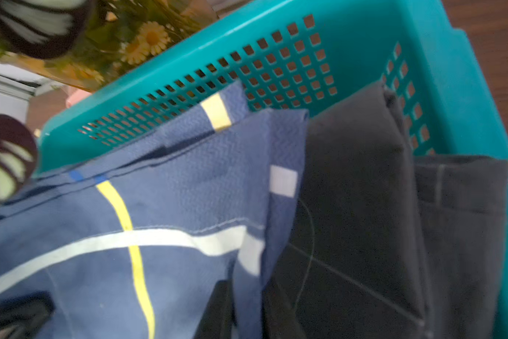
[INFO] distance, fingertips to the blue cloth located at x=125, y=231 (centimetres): 7.8
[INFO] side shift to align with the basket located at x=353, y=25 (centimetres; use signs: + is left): -7.0
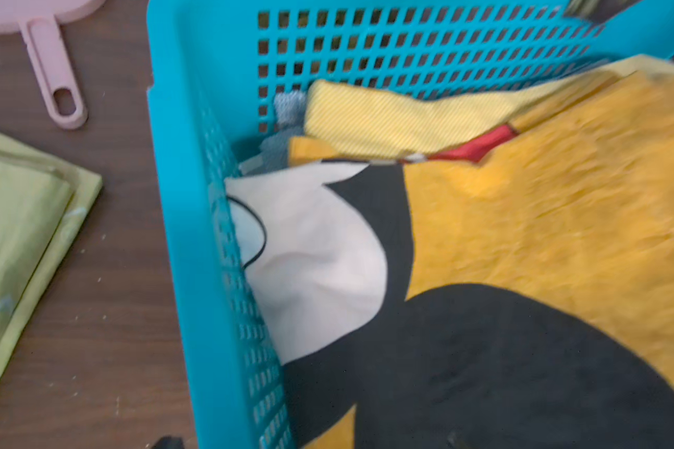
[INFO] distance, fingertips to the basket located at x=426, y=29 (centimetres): 20.4
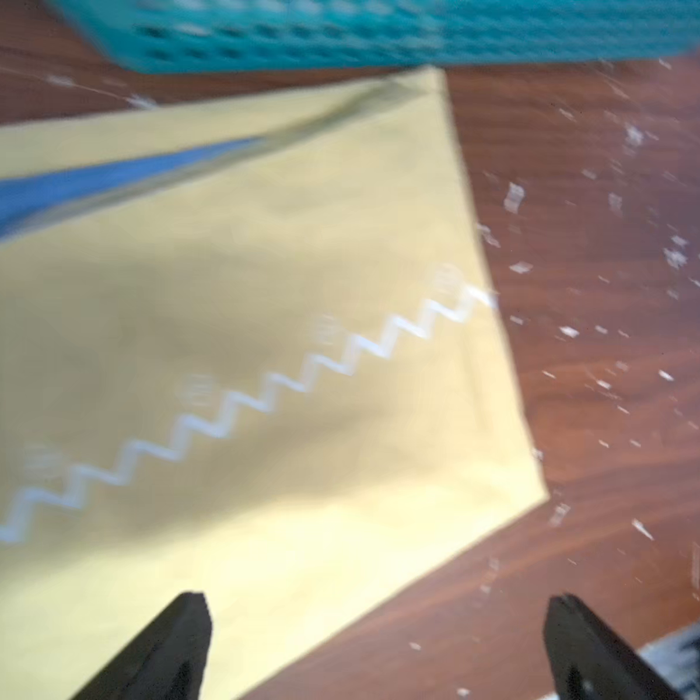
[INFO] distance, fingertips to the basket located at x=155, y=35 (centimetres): 15.5
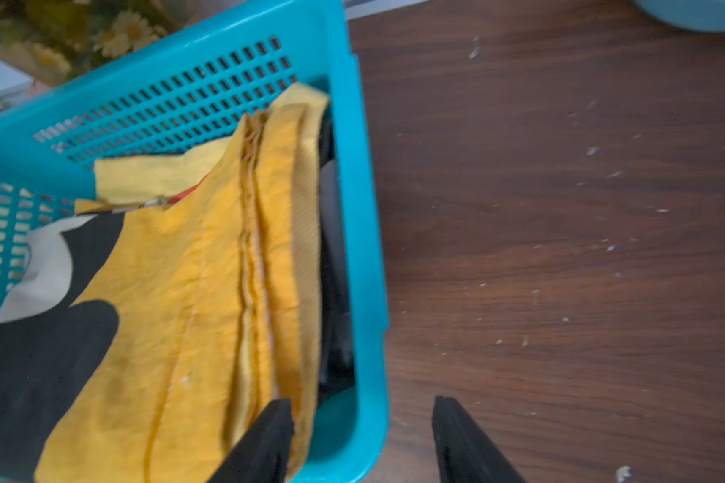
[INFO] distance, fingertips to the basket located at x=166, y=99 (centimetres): 24.8
